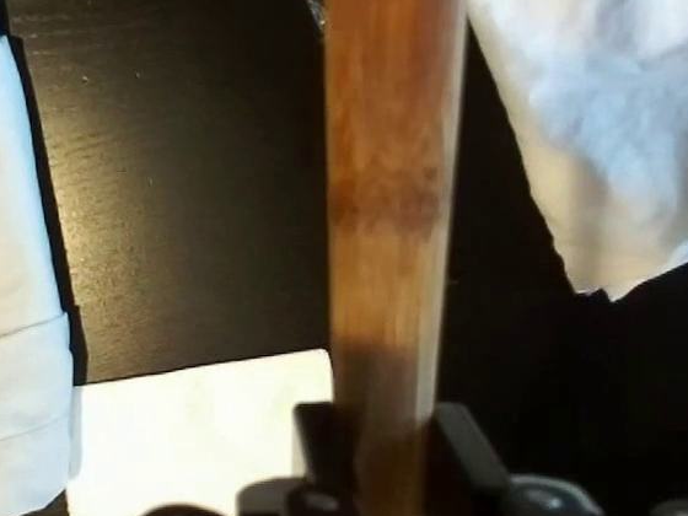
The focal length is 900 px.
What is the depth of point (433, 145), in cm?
13.2
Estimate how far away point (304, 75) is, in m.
0.462
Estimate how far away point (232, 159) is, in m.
0.476
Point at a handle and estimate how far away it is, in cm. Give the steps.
Pixel: (393, 159)
Edge pixels: (328, 241), (449, 240)
Apparent span = sqrt((449 - 328)^2 + (241 - 240)^2) = 121 px
True span ≈ 1.9 cm
Distance from the camera = focal length * true span / apparent span = 900 * 1.9 / 121 = 14.1 cm
